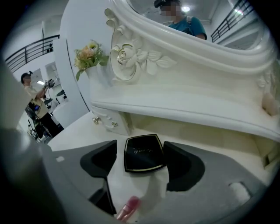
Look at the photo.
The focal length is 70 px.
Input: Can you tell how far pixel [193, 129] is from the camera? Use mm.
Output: 135
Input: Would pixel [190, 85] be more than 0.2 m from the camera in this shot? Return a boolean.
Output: False
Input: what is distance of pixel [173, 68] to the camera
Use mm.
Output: 129
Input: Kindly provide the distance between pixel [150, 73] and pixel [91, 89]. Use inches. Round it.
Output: 11
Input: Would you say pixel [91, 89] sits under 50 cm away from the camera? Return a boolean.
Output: True
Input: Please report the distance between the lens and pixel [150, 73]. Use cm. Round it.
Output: 17
